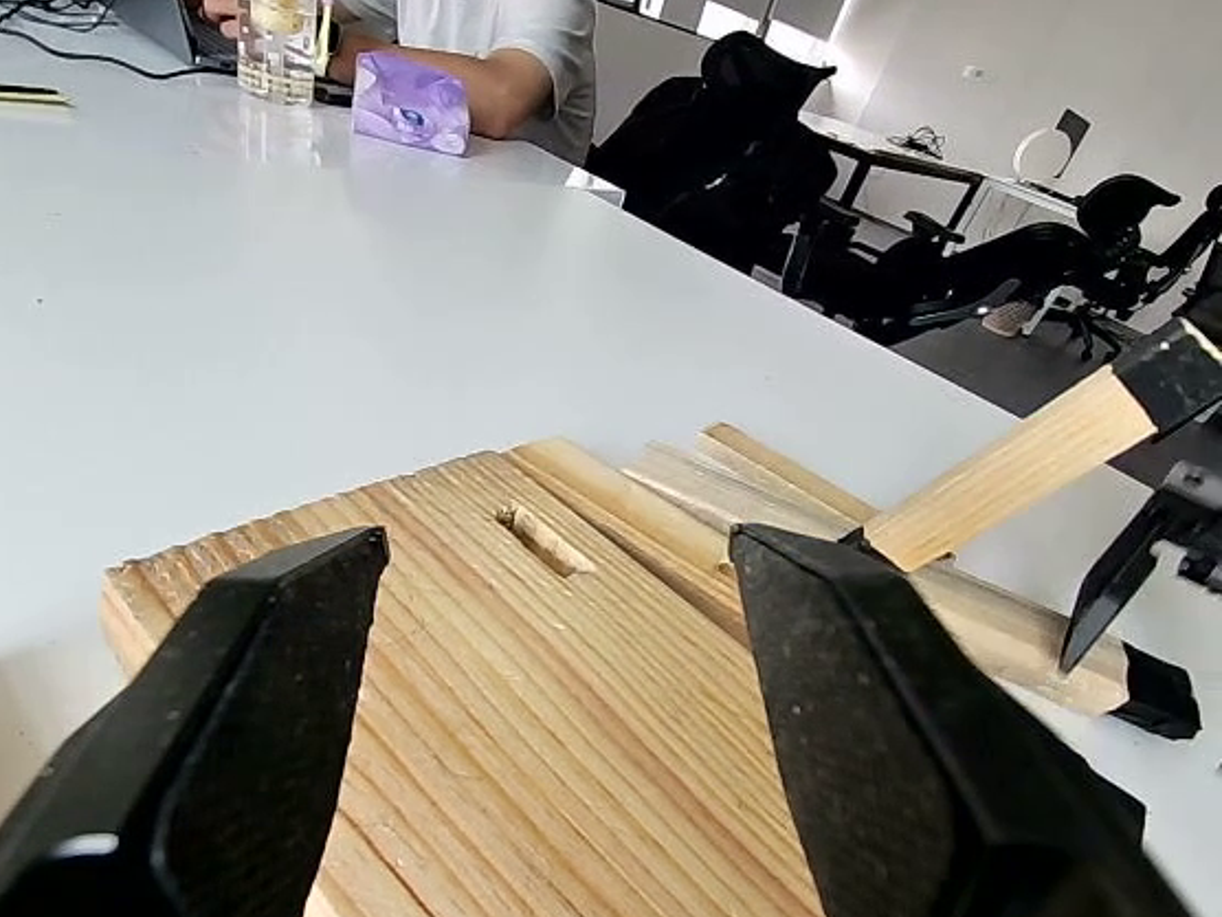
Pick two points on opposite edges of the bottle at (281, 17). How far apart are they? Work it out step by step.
Actual span ≈ 7.3 cm
Opposite edges: (240, 17), (317, 17)
Span in the image = 317 - 240 = 77 px
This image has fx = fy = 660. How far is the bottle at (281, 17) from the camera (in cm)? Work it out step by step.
Distance from the camera = focal length × actual span / span in the image = 660 × 7.3 / 77 = 62.6 cm
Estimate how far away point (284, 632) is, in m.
0.069
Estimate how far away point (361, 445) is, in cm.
28.3
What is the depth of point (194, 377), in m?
0.286
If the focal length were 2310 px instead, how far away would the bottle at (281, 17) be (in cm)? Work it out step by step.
Distance from the camera = focal length × actual span / span in the image = 2310 × 7.3 / 77 = 219.0 cm
